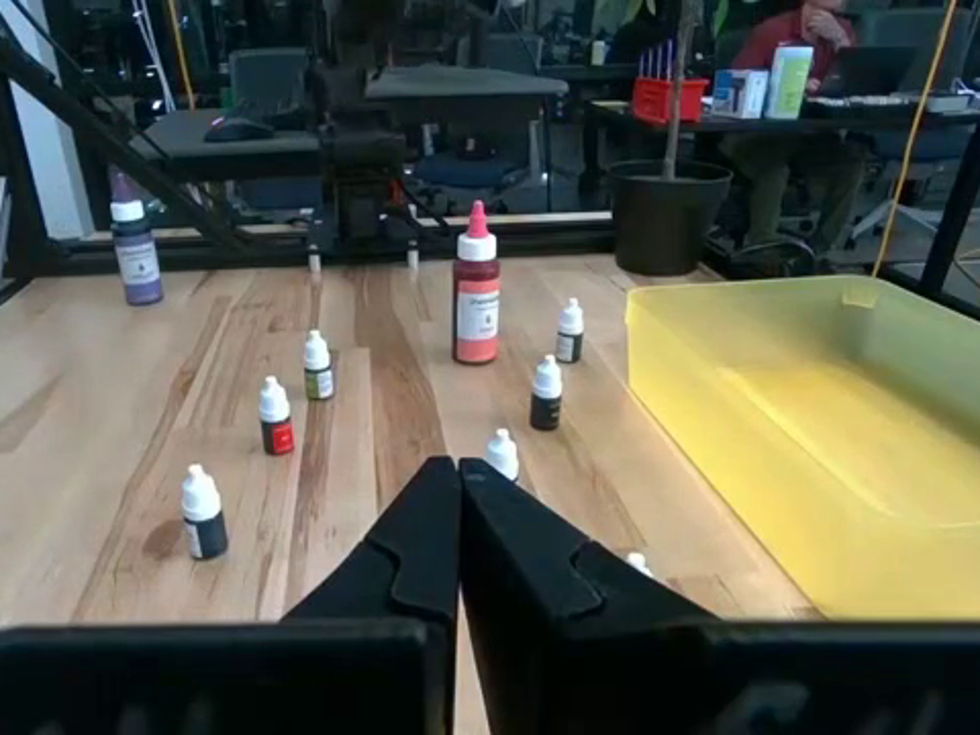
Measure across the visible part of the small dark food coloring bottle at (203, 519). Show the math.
Physical span ≈ 4.8 cm
Edges: (194, 464), (211, 559)
Span in the image = √((211 − 194)² + (559 − 464)²) = 97 px
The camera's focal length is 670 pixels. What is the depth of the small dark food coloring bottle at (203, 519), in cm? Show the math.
Distance = focal length × physical span ÷ span in the image = 670 × 4.8 ÷ 97 = 33.2 cm
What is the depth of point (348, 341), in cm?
54.9
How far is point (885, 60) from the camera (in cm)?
229.3
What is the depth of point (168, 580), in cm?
31.4
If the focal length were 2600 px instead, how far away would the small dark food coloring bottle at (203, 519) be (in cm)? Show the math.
Distance = focal length × physical span ÷ span in the image = 2600 × 4.8 ÷ 97 = 128.7 cm
